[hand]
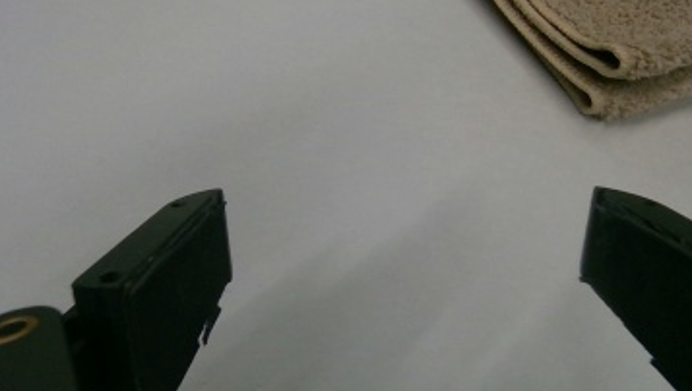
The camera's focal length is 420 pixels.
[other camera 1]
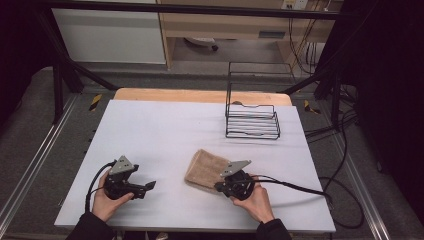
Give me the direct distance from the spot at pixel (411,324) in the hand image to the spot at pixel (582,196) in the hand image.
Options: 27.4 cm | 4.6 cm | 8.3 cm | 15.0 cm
8.3 cm
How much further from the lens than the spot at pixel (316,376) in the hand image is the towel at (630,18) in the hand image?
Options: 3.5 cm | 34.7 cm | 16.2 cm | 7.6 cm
7.6 cm
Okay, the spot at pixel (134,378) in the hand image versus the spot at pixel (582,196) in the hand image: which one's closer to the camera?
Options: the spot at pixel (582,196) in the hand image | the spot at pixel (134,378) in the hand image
the spot at pixel (134,378) in the hand image
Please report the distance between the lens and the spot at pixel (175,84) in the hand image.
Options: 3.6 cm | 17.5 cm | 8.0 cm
17.5 cm
